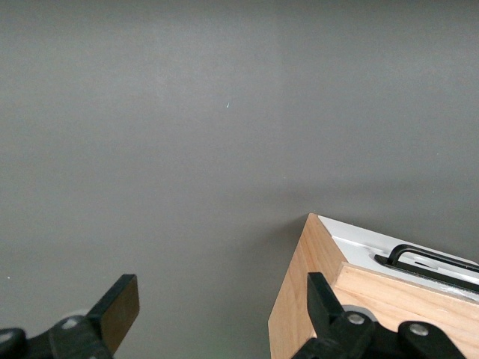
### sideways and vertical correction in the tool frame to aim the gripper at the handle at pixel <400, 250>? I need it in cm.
Right 22.9 cm, down 5.2 cm.

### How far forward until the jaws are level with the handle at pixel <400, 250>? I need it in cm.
23.1 cm.

